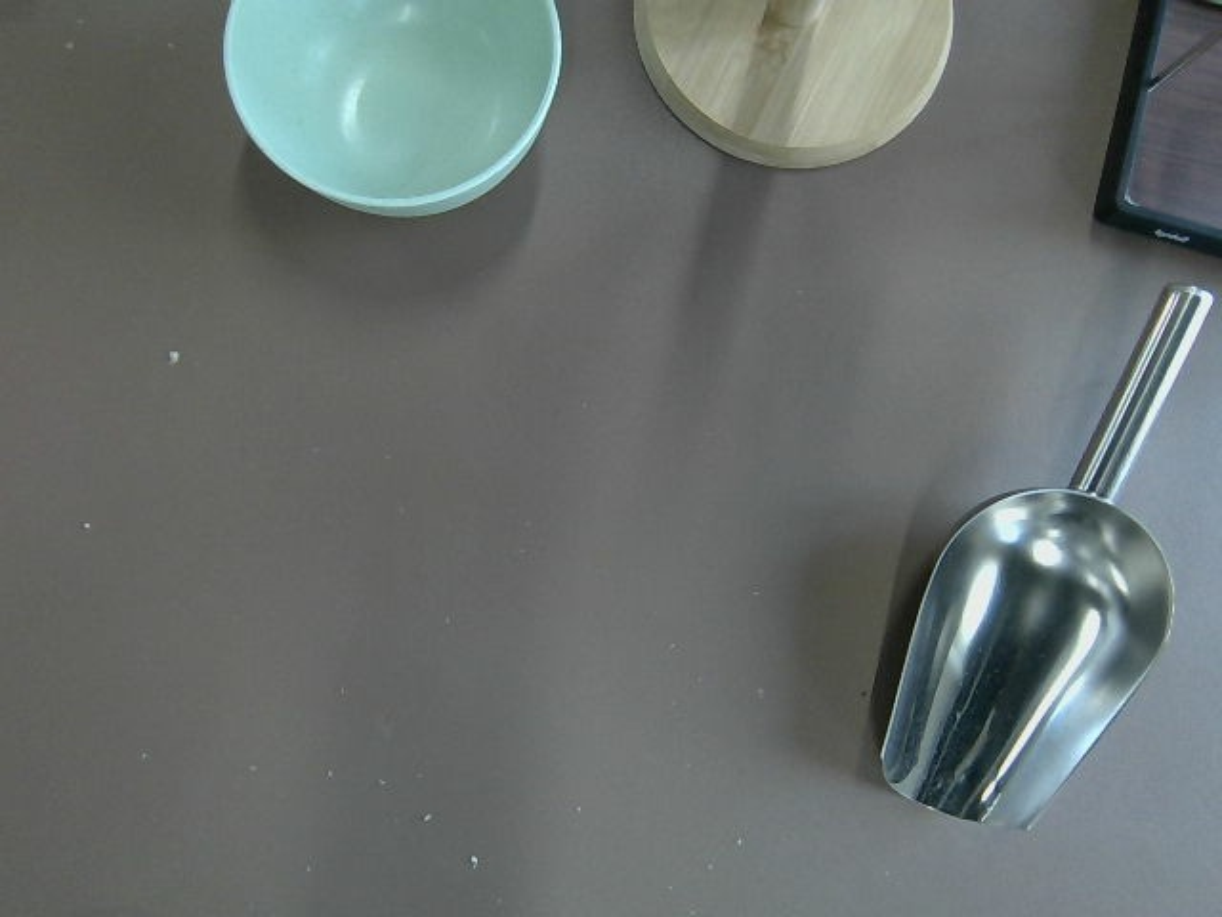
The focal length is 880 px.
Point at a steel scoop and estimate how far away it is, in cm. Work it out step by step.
Pixel: (1022, 650)
Opposite edges: (989, 502), (1171, 614)
Size in the image = sqrt((1171 - 989)**2 + (614 - 502)**2) = 214 px
Physical size ~ 8.3 cm
Distance = focal length * physical size / size in the image = 880 * 8.3 / 214 = 34.1 cm
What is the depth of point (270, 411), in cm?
39.2
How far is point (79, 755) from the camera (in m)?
0.37
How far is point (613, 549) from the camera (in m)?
0.39
